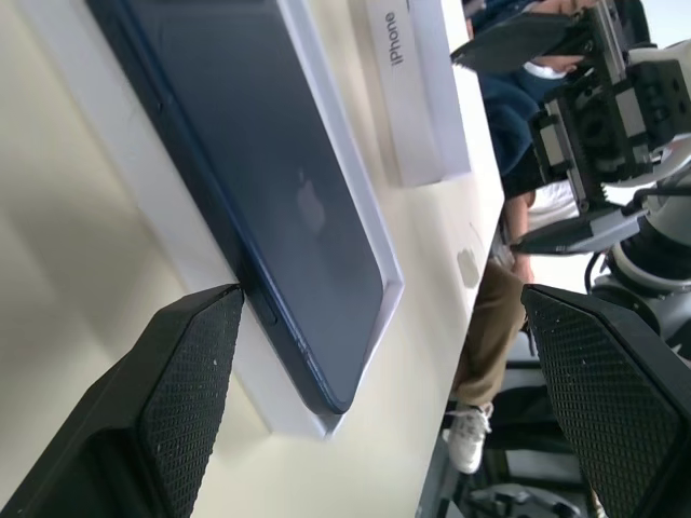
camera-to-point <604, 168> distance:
19.5 cm
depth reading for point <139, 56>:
8.2 cm
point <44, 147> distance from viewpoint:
8.3 cm
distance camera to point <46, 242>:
8.2 cm
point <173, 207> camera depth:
9.6 cm
